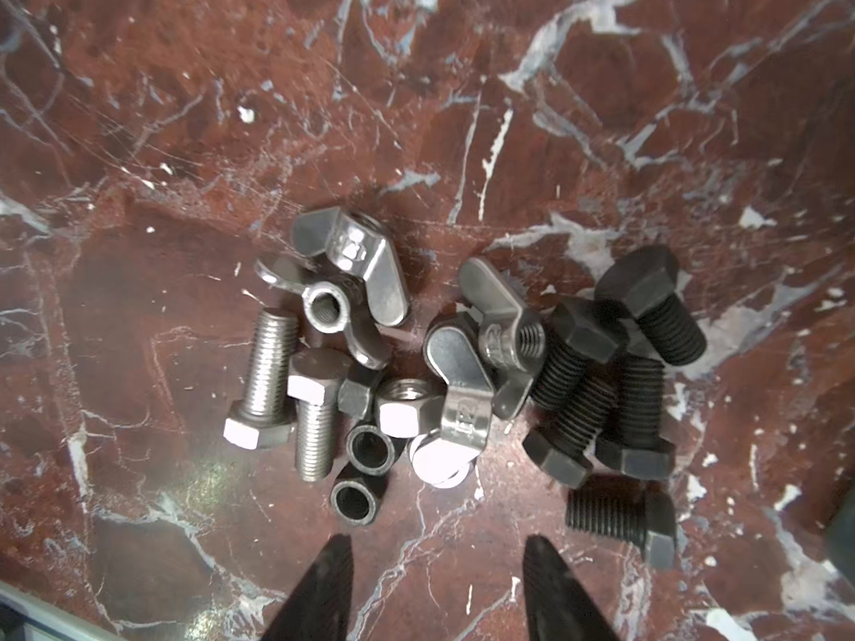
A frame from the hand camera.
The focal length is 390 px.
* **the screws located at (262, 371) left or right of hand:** left
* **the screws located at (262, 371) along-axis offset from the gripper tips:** 65mm
